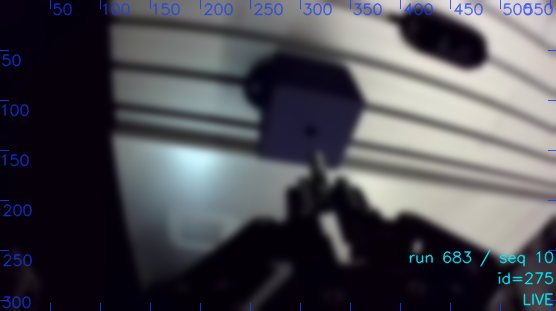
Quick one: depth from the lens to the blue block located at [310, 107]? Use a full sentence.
The blue block located at [310, 107] is at a depth of 9.7 inches.

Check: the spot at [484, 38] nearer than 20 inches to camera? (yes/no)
yes

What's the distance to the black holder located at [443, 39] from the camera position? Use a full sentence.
The black holder located at [443, 39] lies at roughly 9.2 inches from the camera.

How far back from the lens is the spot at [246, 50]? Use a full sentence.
Measured from the camera, the spot at [246, 50] is 11.3 inches away.

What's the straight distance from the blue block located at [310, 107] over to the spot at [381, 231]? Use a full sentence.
As the crow flies, the blue block located at [310, 107] to the spot at [381, 231] is 5.9 inches.

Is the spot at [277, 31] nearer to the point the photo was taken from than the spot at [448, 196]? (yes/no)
yes

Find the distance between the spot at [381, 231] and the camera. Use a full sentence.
The spot at [381, 231] sits 4.5 inches from the camera.

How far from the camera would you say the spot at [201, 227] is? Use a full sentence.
Seen from the camera, the spot at [201, 227] lies at a depth of 17.1 inches.

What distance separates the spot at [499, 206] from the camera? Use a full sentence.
The camera is separated from the spot at [499, 206] by 16.5 inches.

